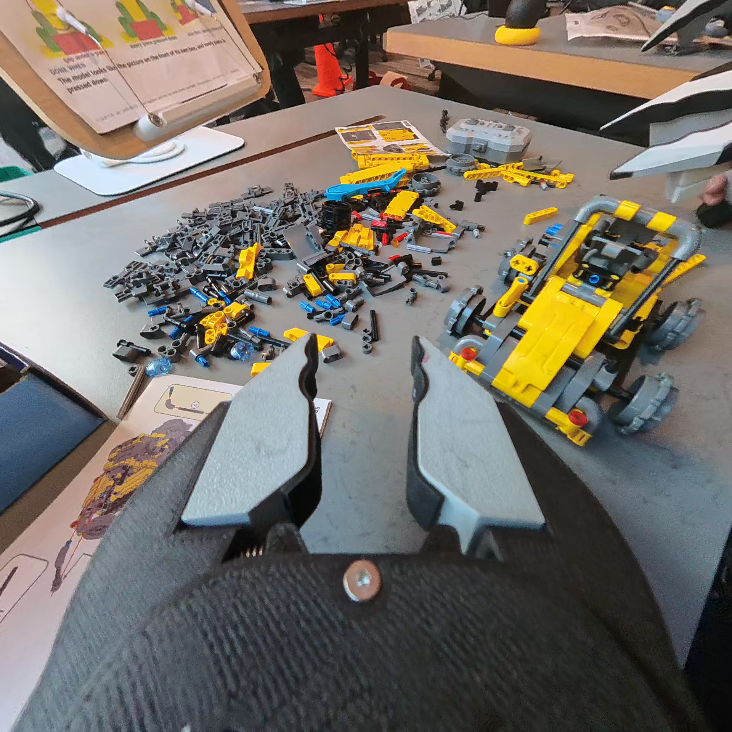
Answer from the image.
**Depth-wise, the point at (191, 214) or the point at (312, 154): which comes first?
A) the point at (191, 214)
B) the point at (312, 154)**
A

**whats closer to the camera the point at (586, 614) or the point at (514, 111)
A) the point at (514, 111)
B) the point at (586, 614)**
B

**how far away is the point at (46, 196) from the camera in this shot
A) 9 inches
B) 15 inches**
B

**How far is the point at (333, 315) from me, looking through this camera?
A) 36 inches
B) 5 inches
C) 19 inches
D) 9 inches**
D

